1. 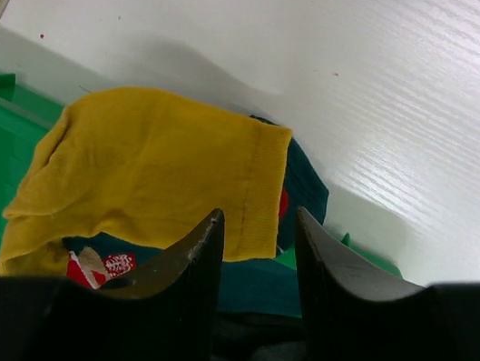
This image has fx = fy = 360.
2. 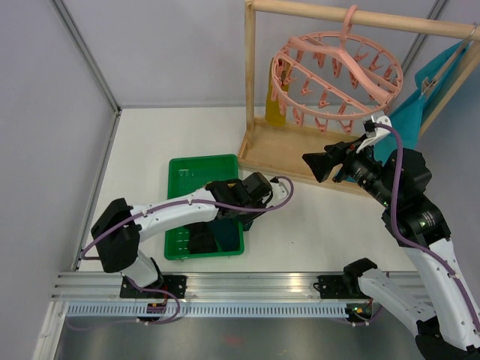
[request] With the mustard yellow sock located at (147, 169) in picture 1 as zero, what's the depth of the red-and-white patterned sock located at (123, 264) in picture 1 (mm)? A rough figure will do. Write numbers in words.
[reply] Eighty-one millimetres.
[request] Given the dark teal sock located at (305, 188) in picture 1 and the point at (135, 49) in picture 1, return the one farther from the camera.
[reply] The point at (135, 49) in picture 1.
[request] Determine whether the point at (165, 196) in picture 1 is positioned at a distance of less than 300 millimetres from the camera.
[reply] Yes.
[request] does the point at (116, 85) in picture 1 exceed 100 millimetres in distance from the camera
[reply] Yes.
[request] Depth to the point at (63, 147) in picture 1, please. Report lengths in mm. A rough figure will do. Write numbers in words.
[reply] One hundred fifty-seven millimetres.
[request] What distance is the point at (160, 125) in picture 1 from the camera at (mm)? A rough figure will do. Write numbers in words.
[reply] One hundred eighty-one millimetres.
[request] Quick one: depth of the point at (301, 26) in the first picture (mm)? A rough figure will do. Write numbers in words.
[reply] Two hundred one millimetres.
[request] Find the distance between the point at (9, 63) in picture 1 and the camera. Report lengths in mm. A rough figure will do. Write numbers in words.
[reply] Two hundred fifty-six millimetres.
